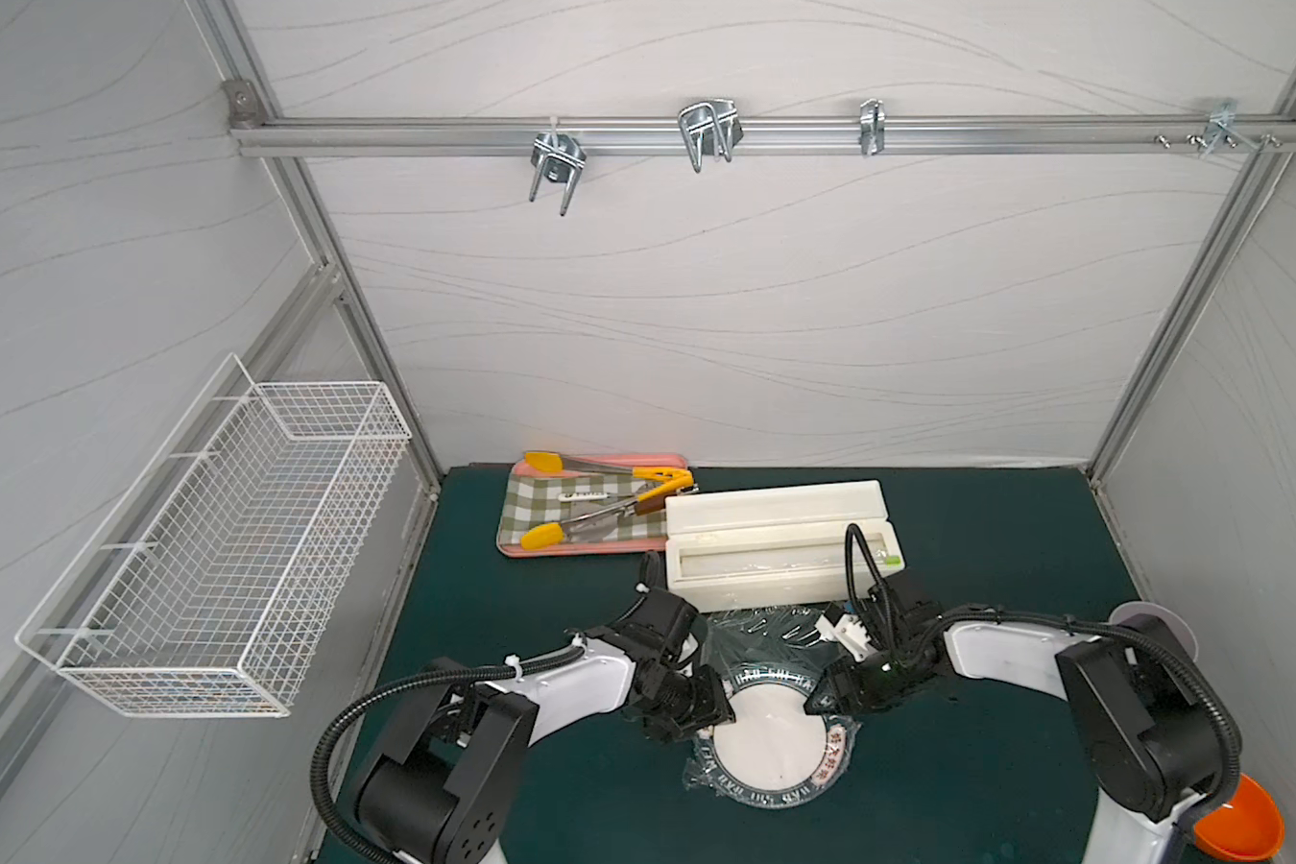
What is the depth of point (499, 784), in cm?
47.2
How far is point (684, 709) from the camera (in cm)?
80.9
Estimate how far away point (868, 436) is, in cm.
121.7
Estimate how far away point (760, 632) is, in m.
1.016
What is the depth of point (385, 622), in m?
1.082
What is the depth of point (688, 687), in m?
0.822
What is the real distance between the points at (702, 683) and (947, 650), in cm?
29.0
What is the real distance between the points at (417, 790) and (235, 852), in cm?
46.4
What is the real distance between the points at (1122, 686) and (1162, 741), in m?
0.067
